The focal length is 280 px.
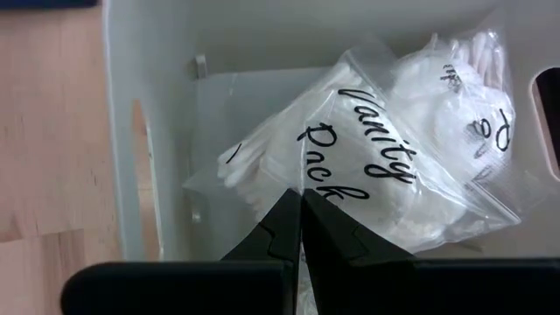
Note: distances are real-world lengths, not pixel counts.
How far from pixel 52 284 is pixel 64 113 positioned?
0.09m

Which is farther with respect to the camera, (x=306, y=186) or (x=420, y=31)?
(x=420, y=31)

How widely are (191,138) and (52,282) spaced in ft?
0.32

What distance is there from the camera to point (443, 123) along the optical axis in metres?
0.12

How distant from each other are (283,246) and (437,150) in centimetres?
9.3

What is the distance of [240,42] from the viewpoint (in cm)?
16.4

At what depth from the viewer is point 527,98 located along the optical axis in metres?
0.15

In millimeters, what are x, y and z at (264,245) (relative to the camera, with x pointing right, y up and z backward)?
(-3, -20, -64)

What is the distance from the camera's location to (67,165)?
14.4cm

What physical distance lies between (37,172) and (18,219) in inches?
0.91

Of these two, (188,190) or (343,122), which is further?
(188,190)

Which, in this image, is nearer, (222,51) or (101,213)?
(101,213)

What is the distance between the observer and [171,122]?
0.504ft

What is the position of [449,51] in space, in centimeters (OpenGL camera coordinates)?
(8.0, 5.0, -13.3)

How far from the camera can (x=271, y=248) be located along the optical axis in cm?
6.3

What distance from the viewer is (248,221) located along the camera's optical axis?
0.494 ft

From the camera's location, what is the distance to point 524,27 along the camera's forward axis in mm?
139

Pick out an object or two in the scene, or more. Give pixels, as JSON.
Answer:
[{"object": "white bin", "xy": [122, 105]}, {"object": "clear packet", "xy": [367, 149]}]
